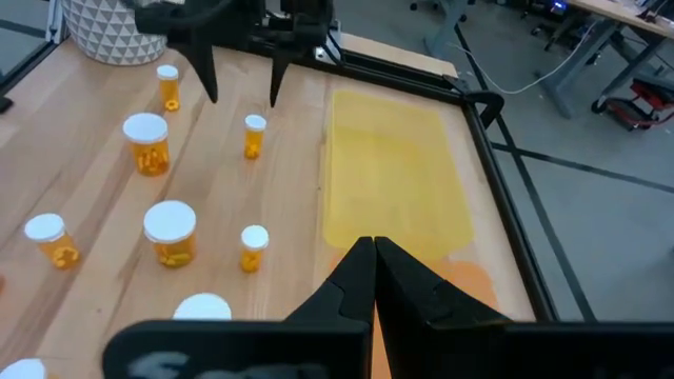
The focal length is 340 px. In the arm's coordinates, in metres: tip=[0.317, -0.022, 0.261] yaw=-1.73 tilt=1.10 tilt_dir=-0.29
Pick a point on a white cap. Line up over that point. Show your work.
White cap: pixel (170, 222)
Going straight down, the gripper lands: below the image
Gap right in the image ≈ -0.122 m
Gap up in the image ≈ 0.130 m
Image right, in the arm's axes = (cos(yaw), sin(yaw)) = (cos(-1.73), sin(-1.73)) = (-0.159, -0.987)
Image up, in the arm's axes = (-sin(yaw), cos(yaw)) = (0.987, -0.159)
Move = gap right · image right + gap up · image up = -0.122 · (-0.159, -0.987) + 0.130 · (0.987, -0.159) = (0.148, 0.100) m
New position = tip + move = (0.317, -0.022) + (0.148, 0.100) = (0.465, 0.078) m
Distance to move = √(0.148² + 0.100²) = 0.179 m
Lined up before moving (within 0.02 m)? 0.179 ≥ 0.02, so no
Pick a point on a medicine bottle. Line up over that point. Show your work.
Medicine bottle: pixel (145, 126)
Going straight down, the gripper lands: below the image
Gap right in the image ≈ -0.186 m
Gap up in the image ≈ 0.248 m
Image right, in the arm's axes = (cos(yaw), sin(yaw)) = (cos(-1.73), sin(-1.73)) = (-0.159, -0.987)
Image up, in the arm's axes = (-sin(yaw), cos(yaw)) = (0.987, -0.159)
Move = gap right · image right + gap up · image up = -0.186 · (-0.159, -0.987) + 0.248 · (0.987, -0.159) = (0.274, 0.144) m
New position = tip + move = (0.317, -0.022) + (0.274, 0.144) = (0.591, 0.122) m
Distance to move = √(0.274² + 0.144²) = 0.310 m
Lined up before moving (within 0.02 m)? 0.310 ≥ 0.02, so no
